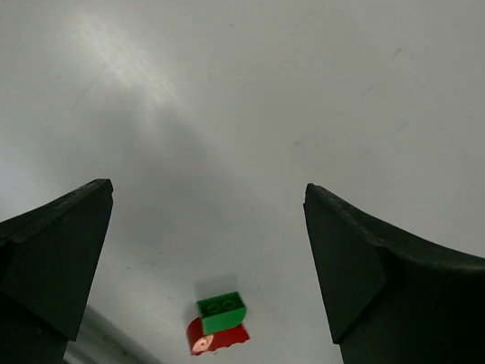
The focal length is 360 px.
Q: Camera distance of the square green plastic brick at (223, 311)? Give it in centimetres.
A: The square green plastic brick at (223, 311) sits about 37.3 centimetres away.
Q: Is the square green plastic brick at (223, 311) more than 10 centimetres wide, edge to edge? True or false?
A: false
